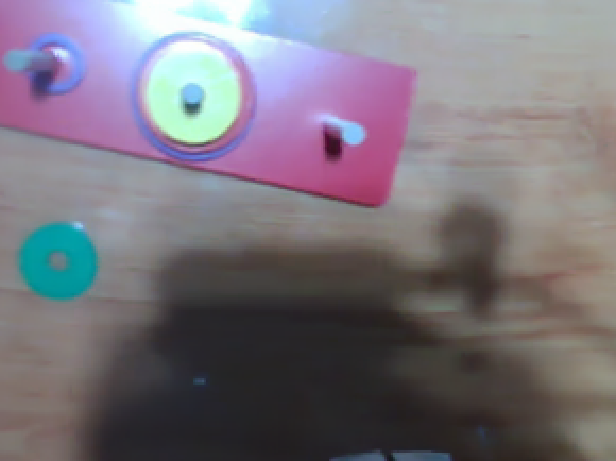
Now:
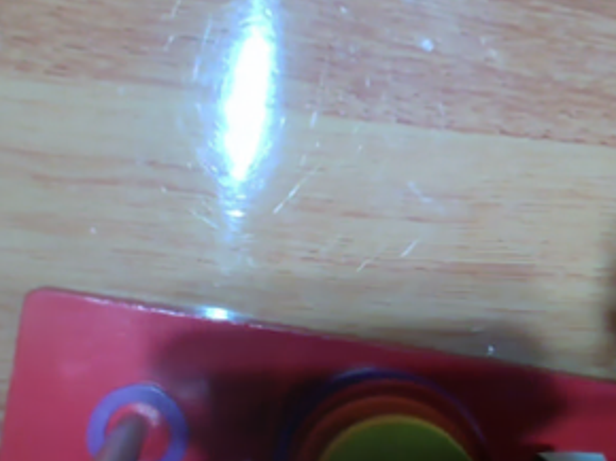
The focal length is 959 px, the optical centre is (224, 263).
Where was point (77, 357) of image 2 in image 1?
[17, 17]
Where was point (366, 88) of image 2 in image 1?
out of view
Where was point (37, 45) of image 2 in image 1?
out of view
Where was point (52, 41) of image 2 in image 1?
out of view
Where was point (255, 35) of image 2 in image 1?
out of view
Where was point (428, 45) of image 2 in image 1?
out of view
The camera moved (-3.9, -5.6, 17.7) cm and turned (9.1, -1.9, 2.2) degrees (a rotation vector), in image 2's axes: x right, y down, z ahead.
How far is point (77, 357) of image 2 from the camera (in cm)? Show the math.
Match in image 1: (17, 17)
Lens distortion: small
Without the rotation = (17, 17) rotated by (-9.1, 1.9, -2.2) degrees = (49, 182)
Parallax in y = 182 − 357 = -175 px
Pixels from centre = 182 − 263 = -81 px
Depth = (focal length × move down − pixels from centre × move ahead) / parallax = (959 × (-5.6) − (-81) × 17.7) / (-175) = (-5370.4 − (-1433.7)) / (-175) = -3936.7 / (-175) = 22.5 cm
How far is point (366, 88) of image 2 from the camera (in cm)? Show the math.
Match in image 1: out of view, so can't triangulate
Estimated depth ≈ 23.8 cm
